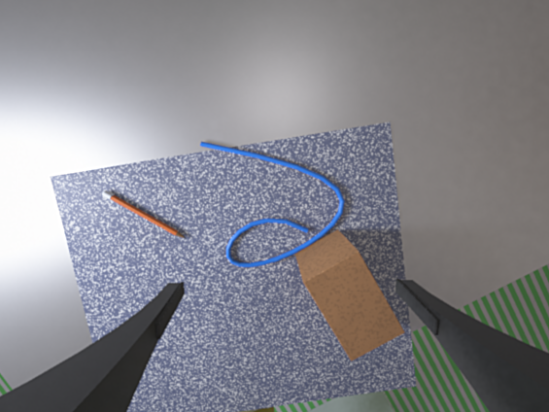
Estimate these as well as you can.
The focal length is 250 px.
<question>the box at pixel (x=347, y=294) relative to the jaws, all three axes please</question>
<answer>8.4 centimetres right; 11.3 centimetres down; 16.5 centimetres forward</answer>
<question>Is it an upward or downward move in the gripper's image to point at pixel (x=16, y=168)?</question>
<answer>up</answer>
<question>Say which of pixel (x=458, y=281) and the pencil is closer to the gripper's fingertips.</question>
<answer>the pencil</answer>
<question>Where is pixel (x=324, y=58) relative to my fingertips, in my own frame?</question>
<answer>7.0 centimetres right; 17.1 centimetres up; 26.2 centimetres forward</answer>
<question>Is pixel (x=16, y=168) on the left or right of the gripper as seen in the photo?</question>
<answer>left</answer>
